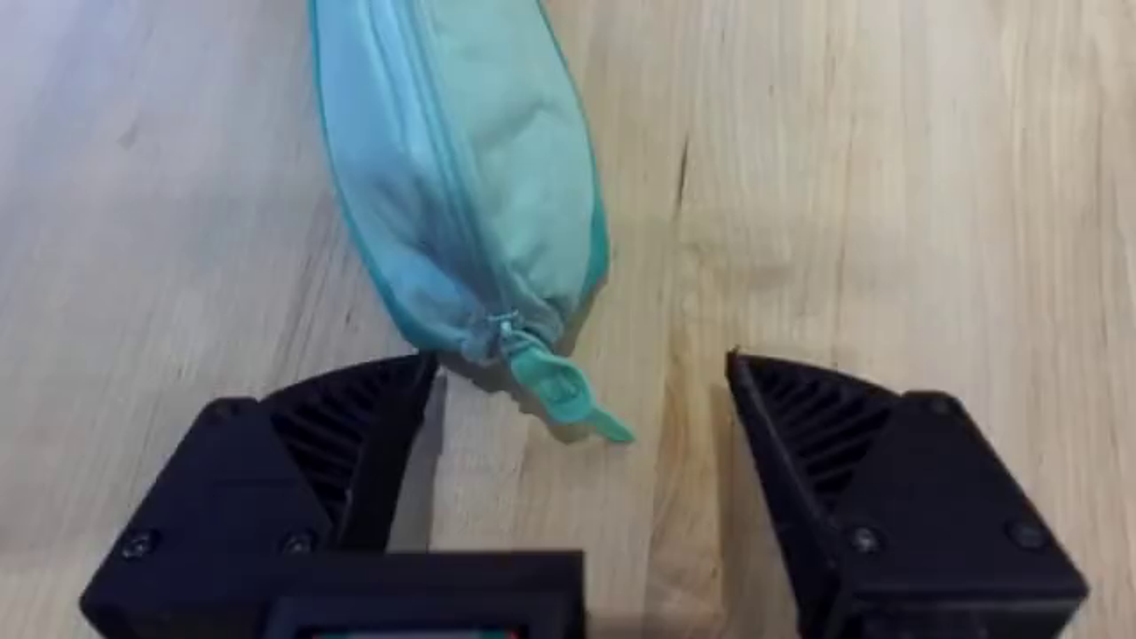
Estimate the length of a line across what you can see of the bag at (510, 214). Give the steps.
True size ≈ 8.0 cm
Edges: (355, 237), (601, 201)
Size in the image = √((601 - 355)² + (237 - 201)²) = 249 px
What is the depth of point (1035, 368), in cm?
24.4
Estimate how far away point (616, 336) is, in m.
0.235
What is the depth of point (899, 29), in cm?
28.9
